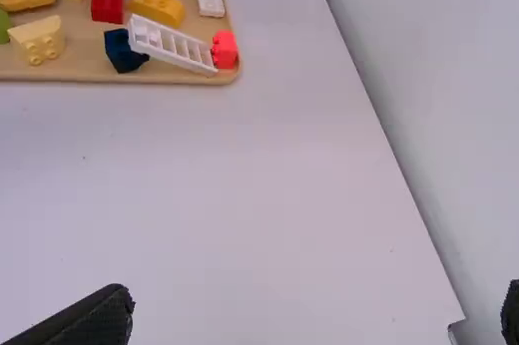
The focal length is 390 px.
**Question:** How far laterally do the gripper fingers have to travel to be aligned with the dark blue block @ (127, 61)?
**Answer:** Close to 202 mm left.

**Question:** Tell me the distance between the camera and the dark blue block @ (127, 61).
**Answer:** I'd say 407 mm.

**Question:** By how much should the gripper move forward to bring its tips level with the wooden tray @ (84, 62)?
**Answer:** Still 346 mm.

**Question:** distance left right from fingers to the wooden tray?
**Answer:** Roughly 250 mm left for the wooden tray.

